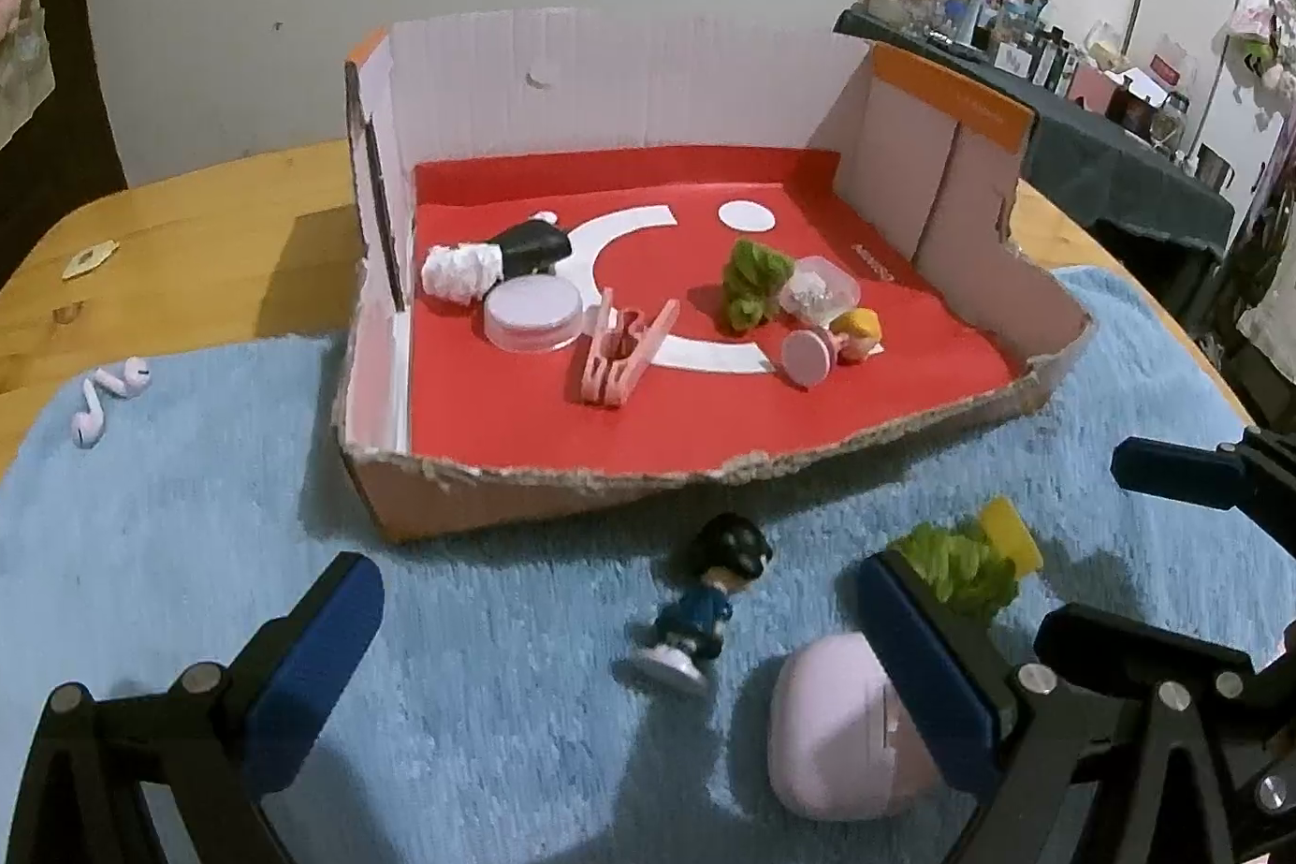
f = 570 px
Operator: What's your best estimate of how long the green toy is in inches?
Robot: 1.5 in.
Operator: Which of the two, the torn cardboard box or the green toy, is further from the camera?
Robot: The green toy.
Operator: How far does the round lid lie from the point of view of this shot in inches?
Robot: 8.5 in.
Operator: From the camera, how far is the pink clip in inches?
Robot: 7.6 in.
Operator: I'm curious how wide the green toy is. Report lengths in inches.
Robot: 1.0 in.
Operator: Depth of the pink egg-shaped case from the viewer in inches?
Robot: 4.3 in.
Operator: What does the round lid measure across in inches?
Robot: 1.6 in.
